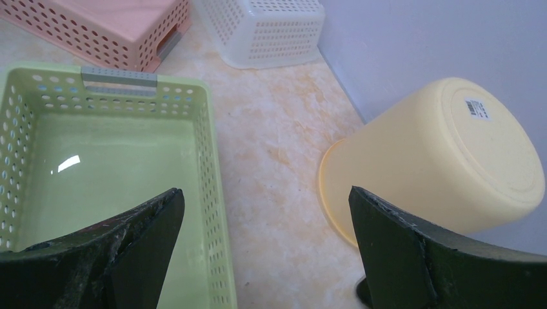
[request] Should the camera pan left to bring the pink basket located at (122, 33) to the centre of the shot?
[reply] yes
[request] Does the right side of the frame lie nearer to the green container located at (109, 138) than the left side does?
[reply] no
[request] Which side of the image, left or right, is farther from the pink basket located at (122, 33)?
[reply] right
